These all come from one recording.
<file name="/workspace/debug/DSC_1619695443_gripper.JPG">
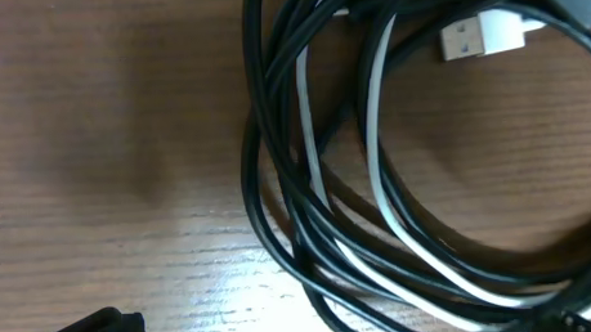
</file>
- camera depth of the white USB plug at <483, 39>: 12.6 cm
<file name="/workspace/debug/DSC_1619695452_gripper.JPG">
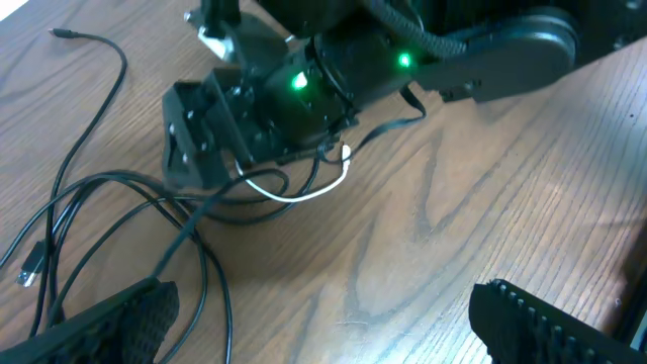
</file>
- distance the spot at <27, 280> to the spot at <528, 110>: 50.7 cm
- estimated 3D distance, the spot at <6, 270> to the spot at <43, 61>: 24.7 cm
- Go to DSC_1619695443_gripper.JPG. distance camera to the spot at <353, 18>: 12.8 cm
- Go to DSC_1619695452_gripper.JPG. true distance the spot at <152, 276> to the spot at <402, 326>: 22.6 cm
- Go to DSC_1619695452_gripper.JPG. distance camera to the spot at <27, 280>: 30.0 cm
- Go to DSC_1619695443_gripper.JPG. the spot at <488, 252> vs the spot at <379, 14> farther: the spot at <488, 252>
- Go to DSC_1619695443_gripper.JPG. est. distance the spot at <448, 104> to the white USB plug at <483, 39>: 2.2 cm
